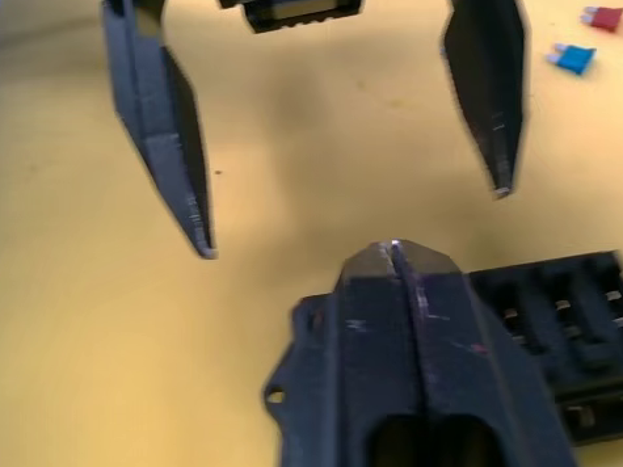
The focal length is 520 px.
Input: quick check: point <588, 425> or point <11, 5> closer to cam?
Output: The closer one is point <588, 425>.
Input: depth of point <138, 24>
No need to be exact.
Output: Roughly 12 centimeters from the viewpoint.
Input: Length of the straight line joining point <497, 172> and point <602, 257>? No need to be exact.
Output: The distance is about 3 centimeters.
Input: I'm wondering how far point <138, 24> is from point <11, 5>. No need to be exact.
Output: roughly 19 centimeters
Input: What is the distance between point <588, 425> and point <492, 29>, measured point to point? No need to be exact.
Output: Close to 10 centimeters.
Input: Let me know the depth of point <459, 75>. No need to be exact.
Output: I'd estimate 14 centimeters.
